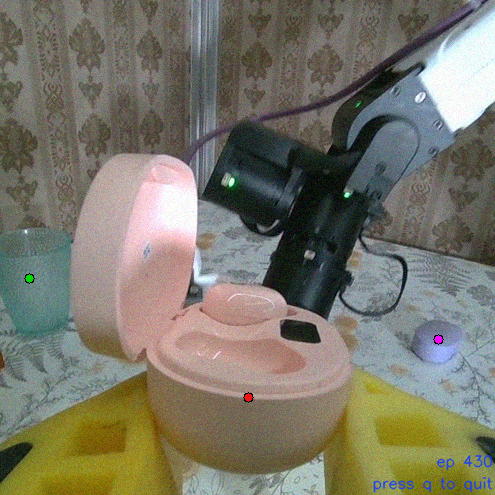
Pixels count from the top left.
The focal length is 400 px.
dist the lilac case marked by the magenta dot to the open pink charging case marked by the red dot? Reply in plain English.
That's roughly 41.8 cm.
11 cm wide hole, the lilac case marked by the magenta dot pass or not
yes
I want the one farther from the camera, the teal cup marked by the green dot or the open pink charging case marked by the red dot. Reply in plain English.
Farther: the teal cup
